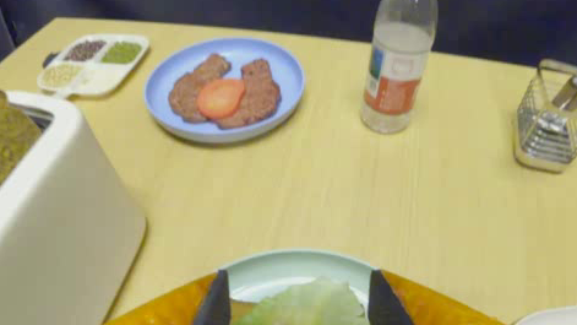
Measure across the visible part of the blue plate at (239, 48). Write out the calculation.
Real span ≈ 21.3 cm
Opposite edges: (145, 90), (303, 90)
Span in the image = 303 - 145 = 158 px
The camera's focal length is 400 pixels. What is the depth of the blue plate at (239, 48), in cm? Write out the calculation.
Distance from the camera = focal length · real span / span in the image = 400 · 21.3 / 158 = 53.9 cm
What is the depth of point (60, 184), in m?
0.219
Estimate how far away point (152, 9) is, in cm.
76.0
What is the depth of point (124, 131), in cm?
46.0
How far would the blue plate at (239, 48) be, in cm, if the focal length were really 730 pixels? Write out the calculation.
Distance from the camera = focal length · real span / span in the image = 730 · 21.3 / 158 = 98.4 cm
